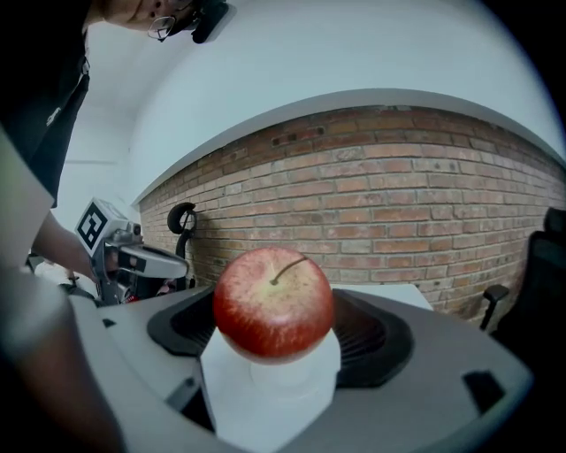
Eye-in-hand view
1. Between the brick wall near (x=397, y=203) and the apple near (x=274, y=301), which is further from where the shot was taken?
the brick wall
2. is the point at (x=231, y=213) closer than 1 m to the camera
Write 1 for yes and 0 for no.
1
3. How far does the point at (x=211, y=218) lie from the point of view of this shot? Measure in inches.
about 30.8 in
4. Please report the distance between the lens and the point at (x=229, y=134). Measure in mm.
about 510 mm
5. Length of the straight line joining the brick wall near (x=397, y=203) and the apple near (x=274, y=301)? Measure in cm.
about 57.0 cm
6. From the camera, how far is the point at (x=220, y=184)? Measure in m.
about 0.722 m
